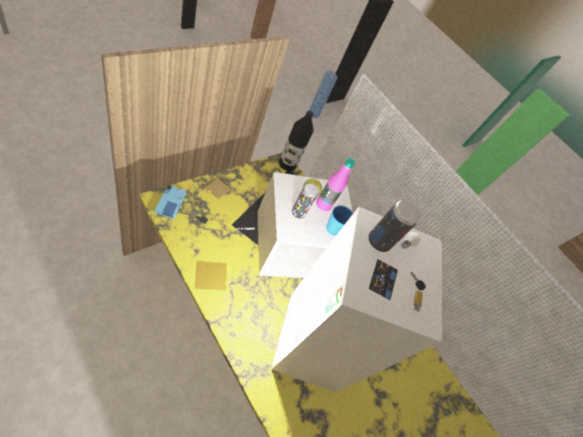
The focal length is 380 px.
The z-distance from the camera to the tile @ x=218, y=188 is 1.57 metres.
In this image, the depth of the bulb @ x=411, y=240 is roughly 0.91 metres.
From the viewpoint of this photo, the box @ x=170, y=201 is 1.45 metres away.
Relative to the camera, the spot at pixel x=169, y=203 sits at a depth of 1.44 metres.
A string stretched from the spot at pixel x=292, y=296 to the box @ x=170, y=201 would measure 0.58 metres.
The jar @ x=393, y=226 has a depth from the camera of 0.82 metres.
